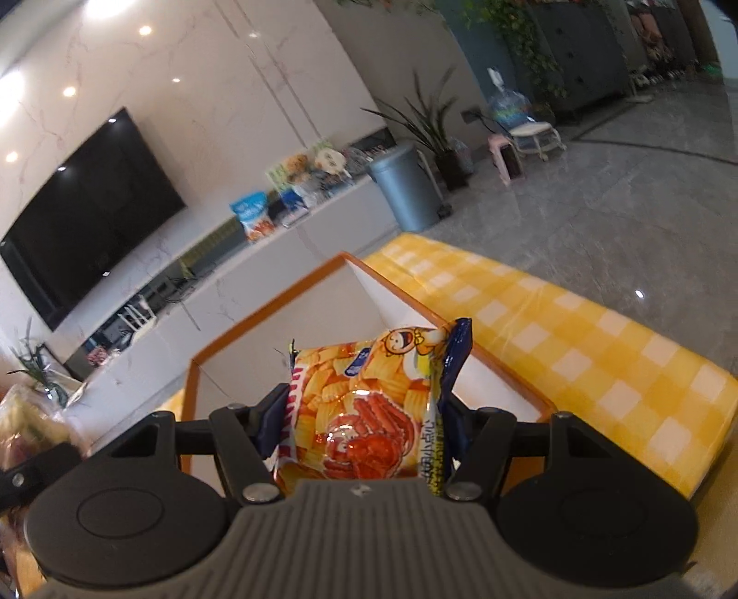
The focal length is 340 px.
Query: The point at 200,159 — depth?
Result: ~1535 mm
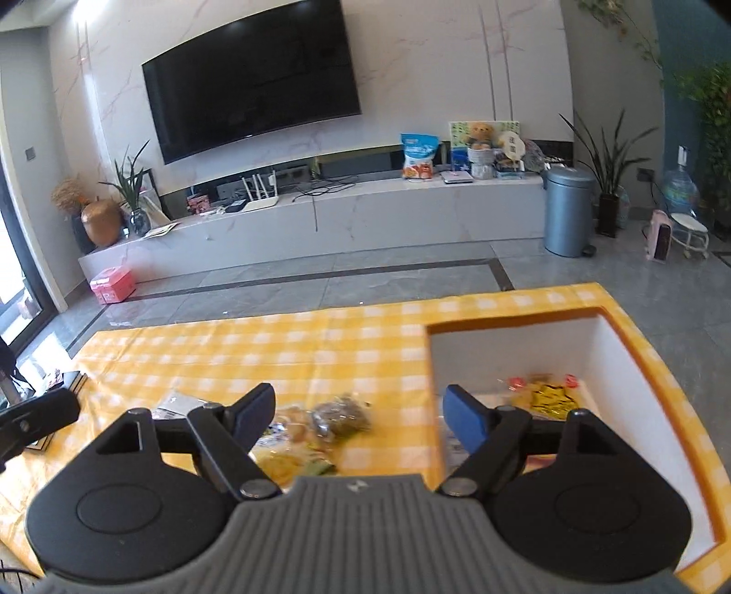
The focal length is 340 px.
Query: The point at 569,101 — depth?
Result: ~1351 mm
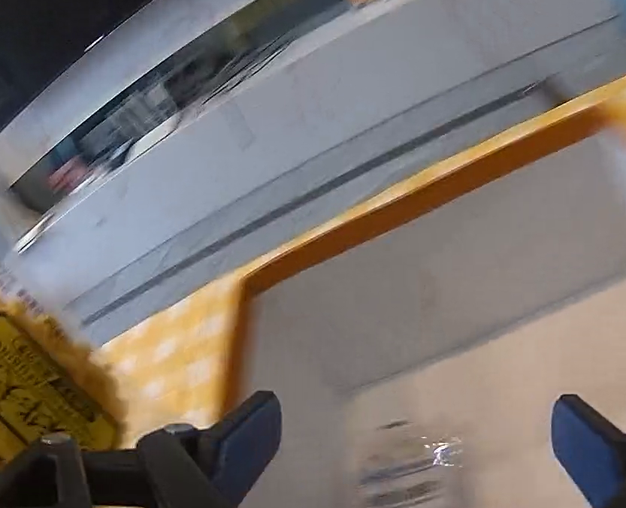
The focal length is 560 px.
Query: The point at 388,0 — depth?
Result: ~1499 mm
